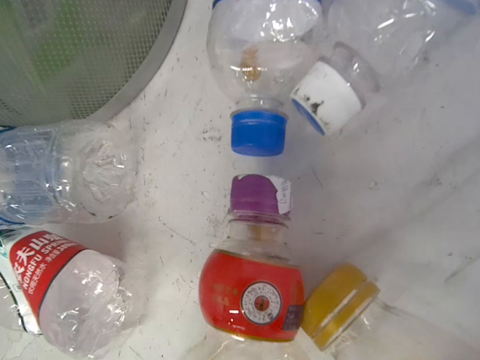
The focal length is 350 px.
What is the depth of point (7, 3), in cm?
15.3
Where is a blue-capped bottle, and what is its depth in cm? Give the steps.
Location: (265, 21)
Edge pixels: (209, 28), (311, 35)
Apparent size = √((311 − 209)² + (35 − 28)²) = 102 px
True size ≈ 5.3 cm
Distance from the camera = focal length × true size ÷ apparent size = 350 × 5.3 ÷ 102 = 18.2 cm
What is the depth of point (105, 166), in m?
0.217
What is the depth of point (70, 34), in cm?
18.3
